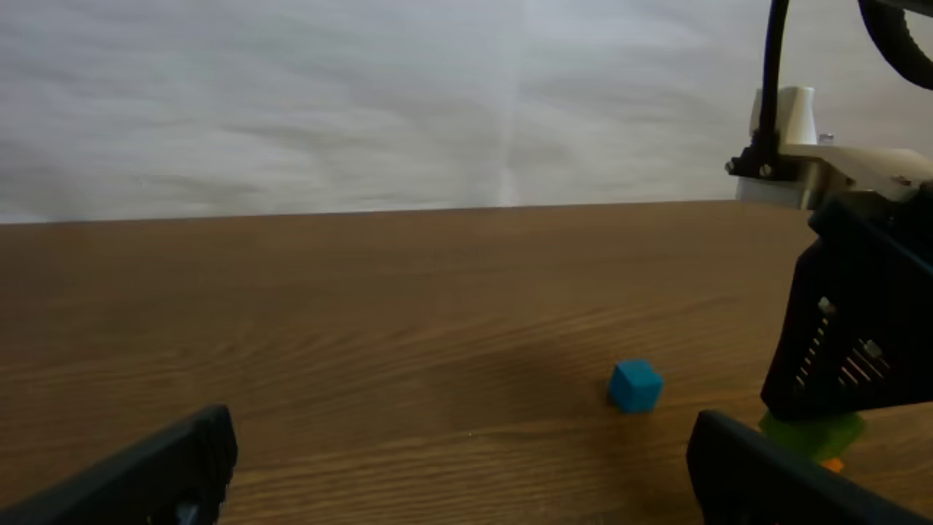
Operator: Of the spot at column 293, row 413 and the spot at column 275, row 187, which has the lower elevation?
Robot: spot at column 293, row 413
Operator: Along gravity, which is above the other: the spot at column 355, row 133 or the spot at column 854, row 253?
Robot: spot at column 854, row 253
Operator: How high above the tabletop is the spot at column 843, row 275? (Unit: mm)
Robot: 178
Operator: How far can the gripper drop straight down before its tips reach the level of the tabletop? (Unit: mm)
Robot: 176
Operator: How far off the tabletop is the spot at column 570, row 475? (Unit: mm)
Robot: 0
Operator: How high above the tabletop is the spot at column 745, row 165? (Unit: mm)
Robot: 197
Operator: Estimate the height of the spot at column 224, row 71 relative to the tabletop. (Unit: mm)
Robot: 171
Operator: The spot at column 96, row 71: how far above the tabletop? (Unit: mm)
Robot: 167
